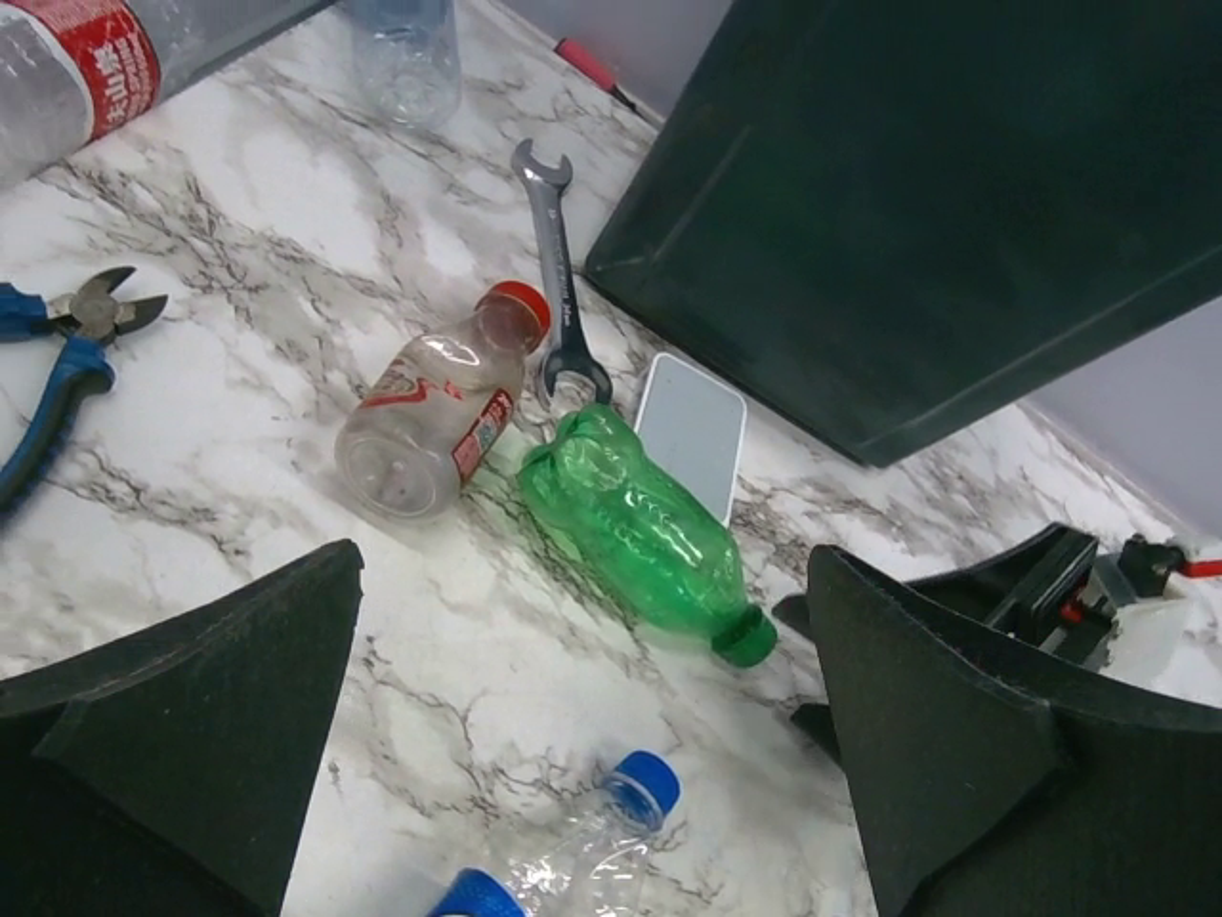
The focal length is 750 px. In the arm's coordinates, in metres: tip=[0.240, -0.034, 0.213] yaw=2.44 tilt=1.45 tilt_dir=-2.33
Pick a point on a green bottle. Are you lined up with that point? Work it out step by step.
Green bottle: pixel (617, 514)
Going straight down, the gripper lands at: (364, 752)
Offset right in the picture ≈ 0.086 m
Offset up in the picture ≈ 0.104 m
Picture right, in the arm's axes = (cos(yaw), sin(yaw)) = (cos(2.44), sin(2.44)) = (-0.764, 0.645)
Picture up, in the arm's axes = (-sin(yaw), cos(yaw)) = (-0.645, -0.764)
Move = offset right · picture right + offset up · picture up = 0.086 · (-0.764, 0.645) + 0.104 · (-0.645, -0.764) = (-0.133, -0.024) m
Goal = tip + move = (0.240, -0.034) + (-0.133, -0.024) = (0.107, -0.058) m
Distance to move = √((-0.133)² + (-0.024)²) = 0.135 m
Lined up (within 0.02 m)? 0.135 ≥ 0.02, so no
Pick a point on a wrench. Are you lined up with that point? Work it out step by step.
Wrench: pixel (545, 182)
Going straight down, the gripper lands at: (364, 752)
Offset right in the picture ≈ 0.052 m
Offset up in the picture ≈ 0.372 m
Picture right, in the arm's axes = (cos(yaw), sin(yaw)) = (cos(2.44), sin(2.44)) = (-0.764, 0.645)
Picture up, in the arm's axes = (-sin(yaw), cos(yaw)) = (-0.645, -0.764)
Move = offset right · picture right + offset up · picture up = 0.052 · (-0.764, 0.645) + 0.372 · (-0.645, -0.764) = (-0.280, -0.251) m
Goal = tip + move = (0.240, -0.034) + (-0.280, -0.251) = (-0.040, -0.285) m
Distance to move = √((-0.280)² + (-0.251)²) = 0.376 m
Lined up (within 0.02 m)? 0.376 ≥ 0.02, so no
